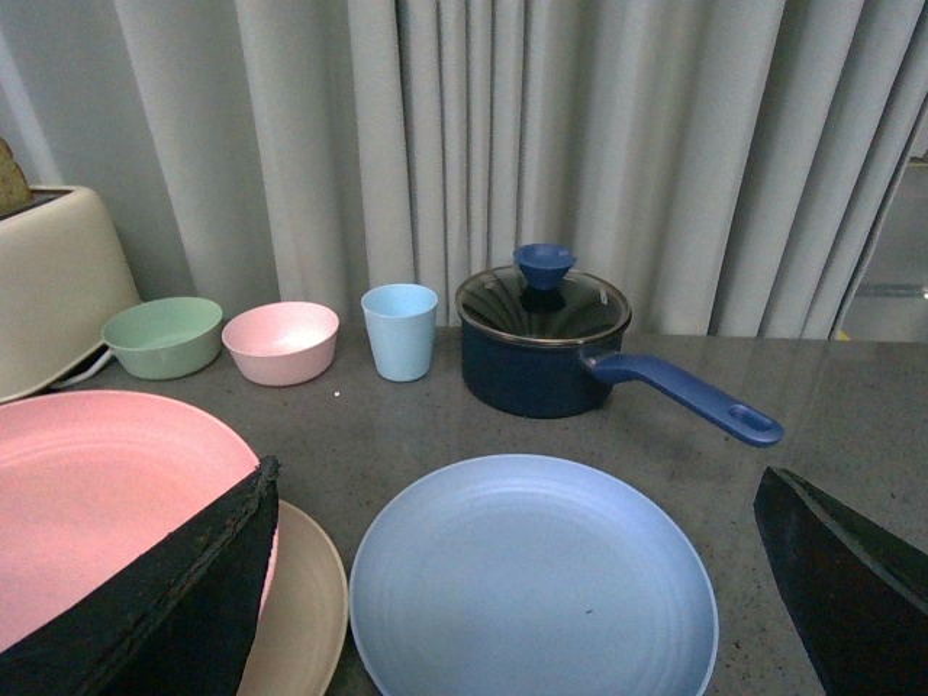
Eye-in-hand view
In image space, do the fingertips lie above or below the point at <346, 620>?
above
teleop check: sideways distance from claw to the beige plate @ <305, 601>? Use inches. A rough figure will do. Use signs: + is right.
-4
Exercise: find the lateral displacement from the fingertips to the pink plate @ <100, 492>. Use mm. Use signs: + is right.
-239
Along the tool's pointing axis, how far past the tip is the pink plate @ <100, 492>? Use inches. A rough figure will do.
8
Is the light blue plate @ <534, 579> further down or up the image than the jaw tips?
down
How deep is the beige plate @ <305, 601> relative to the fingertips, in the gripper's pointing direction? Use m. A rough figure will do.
0.15
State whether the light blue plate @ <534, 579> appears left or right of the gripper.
right
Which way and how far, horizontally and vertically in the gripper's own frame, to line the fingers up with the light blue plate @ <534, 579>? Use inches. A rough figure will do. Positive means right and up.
(1, -10)
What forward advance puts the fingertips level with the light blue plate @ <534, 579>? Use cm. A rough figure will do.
18
